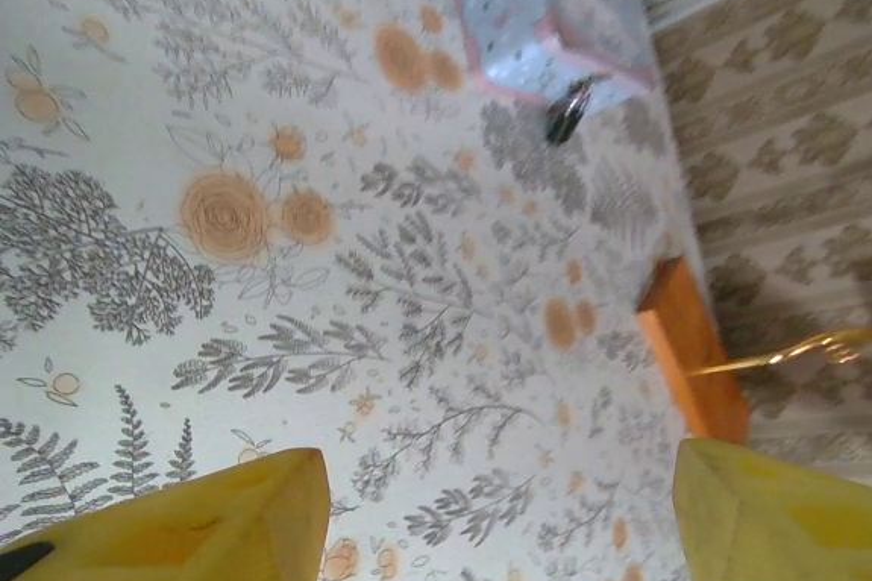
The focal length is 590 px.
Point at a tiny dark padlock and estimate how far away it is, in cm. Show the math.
Pixel: (569, 109)
Endpoints: (547, 140), (591, 75)
Apparent size = sqrt((591 - 547)**2 + (140 - 75)**2) = 78 px
True size ~ 6.4 cm
Distance from the camera = focal length * true size / apparent size = 590 * 6.4 / 78 = 48.4 cm
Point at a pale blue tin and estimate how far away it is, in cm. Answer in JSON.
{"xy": [554, 6], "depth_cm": 40.6}
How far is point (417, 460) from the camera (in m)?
0.31
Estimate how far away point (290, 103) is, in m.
0.30
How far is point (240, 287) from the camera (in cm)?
25.9
